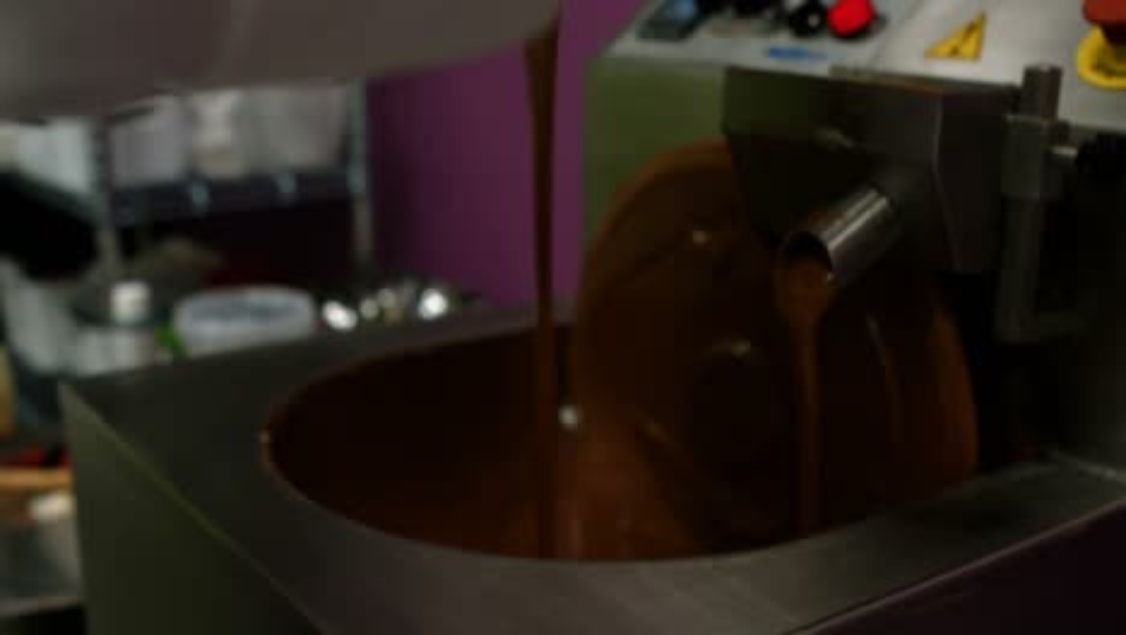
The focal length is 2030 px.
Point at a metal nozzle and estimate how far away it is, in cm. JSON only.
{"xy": [850, 234], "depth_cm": 112.5}
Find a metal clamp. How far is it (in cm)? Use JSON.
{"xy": [1030, 210], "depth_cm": 111.6}
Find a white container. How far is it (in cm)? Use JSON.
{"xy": [244, 318], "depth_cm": 238.4}
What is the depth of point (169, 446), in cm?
121.9
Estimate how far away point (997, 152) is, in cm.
111.5
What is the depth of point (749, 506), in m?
1.34
